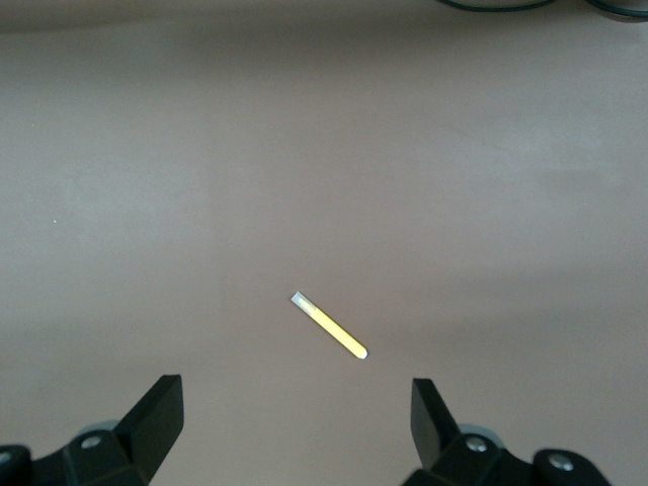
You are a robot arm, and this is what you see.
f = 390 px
**how far between the spot at pixel x=248, y=163 and the spot at pixel x=452, y=78
[cm] Just the number.**
30.5

**Compute the depth of the spot at pixel x=61, y=300 in camera coordinates. [cm] Just the number.**
54.5

**what depth is the spot at pixel x=300, y=97 at
[cm] Just the number.**
53.6

**distance from the spot at pixel x=405, y=388 to the spot at pixel x=61, y=300, in cm? Just the number.**
50.4

**Need depth of the spot at pixel x=452, y=78 from the camera. [cm] Just the number.**
54.0

**Find the distance between the spot at pixel x=405, y=388 and the camera. [cm] Just the number.**
56.6

